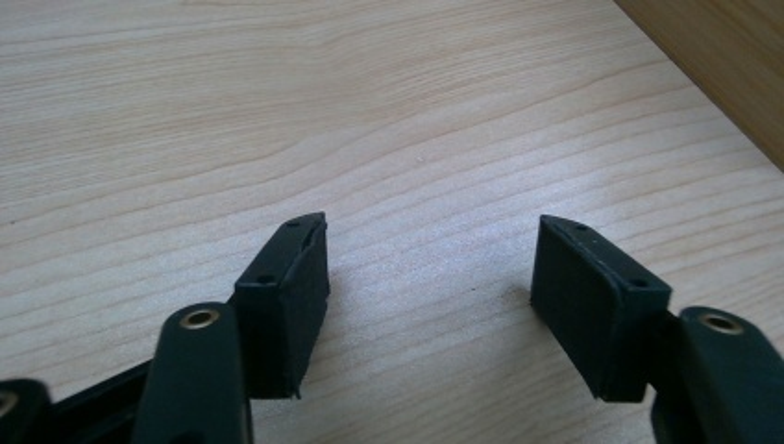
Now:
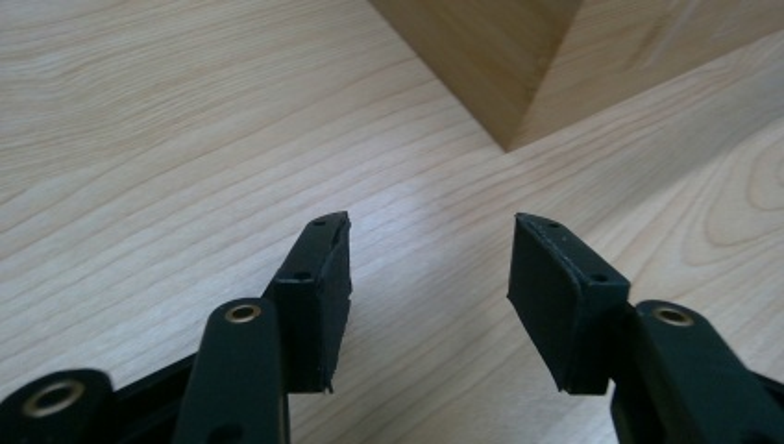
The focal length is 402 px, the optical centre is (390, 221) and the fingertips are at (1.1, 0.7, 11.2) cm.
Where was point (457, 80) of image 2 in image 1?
[730, 87]
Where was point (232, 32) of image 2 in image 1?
[472, 17]
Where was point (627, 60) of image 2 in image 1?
out of view
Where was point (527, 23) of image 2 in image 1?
out of view
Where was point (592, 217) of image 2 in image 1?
out of view
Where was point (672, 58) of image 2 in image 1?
out of view
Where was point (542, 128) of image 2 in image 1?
out of view
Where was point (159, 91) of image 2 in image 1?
[408, 66]
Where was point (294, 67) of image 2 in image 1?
[535, 58]
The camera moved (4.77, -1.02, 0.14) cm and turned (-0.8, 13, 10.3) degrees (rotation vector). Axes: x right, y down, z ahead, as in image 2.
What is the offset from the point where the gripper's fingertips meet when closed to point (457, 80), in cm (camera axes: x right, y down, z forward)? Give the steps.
In image 1: (730, 87)
Lens distortion: small
With the camera's turn undone = (730, 87) rotated by (0.8, -13, -10.3) degrees = (574, 56)
Shift in x = 574 - 457 = 117 px
Pixels from centre = 574 - 390 = 184 px
Depth = (focal length * move right - pixels from centre * move ahead) / shift = (402 * 4.77 - 184 * 0.14) / 117 = (1917.54 - 25.76) / 117 = 1891.78 / 117 = 16.2 cm
Right of the camera = (x - centre x) * depth / focal length = (457 - 390) * 16.2 / 402 = 2.7 cm
Down from the camera = (y - centre y) * depth / focal length = (80 - 221) * 16.2 / 402 = -5.7 cm
From the fingertips = (right, down, depth) - fingertips = (2.7, -5.7, 16.2) - (1.1, 0.7, 11.2) = (1.6, -6.4, 5.0) cm
If I closed now, would that point be between the fingertips? no
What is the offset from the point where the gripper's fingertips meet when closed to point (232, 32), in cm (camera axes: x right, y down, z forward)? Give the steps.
In image 1: (472, 17)
Lens distortion: small
With the camera's turn undone = (472, 17) rotated by (0.8, -13, -10.3) degrees = (342, 9)
Shift in x = 342 - 232 = 110 px
Pixels from centre = 342 - 390 = -48 px
Depth = (focal length * move right - pixels from centre * move ahead) / shift = (402 * 4.77 - (-48) * 0.14) / 110 = (1917.54 - (-6.72)) / 110 = 1924.26 / 110 = 17.5 cm
Right of the camera = (x - centre x) * depth / focal length = (232 - 390) * 17.5 / 402 = -6.9 cm
Down from the camera = (y - centre y) * depth / focal length = (32 - 221) * 17.5 / 402 = -8.2 cm
From the fingertips = (right, down, depth) - fingertips = (-6.9, -8.2, 17.5) - (1.1, 0.7, 11.2) = (-8.0, -8.9, 6.3) cm
If I closed now, would that point be between the fingertips? no
